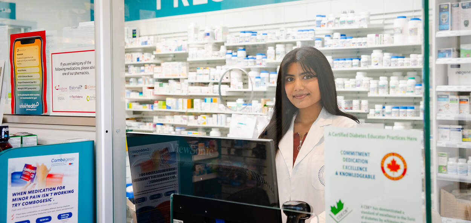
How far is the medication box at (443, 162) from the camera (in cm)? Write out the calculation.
Edges: (442, 152), (442, 173)
Actual size ≈ 6.2 cm
Size in pixels = 173 - 152 = 21 px
Focal length ≈ 360 px
Distance from the camera = focal length × actual size / size in pixels = 360 × 6.2 / 21 = 106.3 cm
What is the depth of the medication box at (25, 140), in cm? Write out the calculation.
Edges: (15, 135), (37, 135)
Actual size ≈ 9.0 cm
Size in pixels = 37 - 15 = 22 px
Distance from the camera = focal length × actual size / size in pixels = 360 × 9.0 / 22 = 147.3 cm
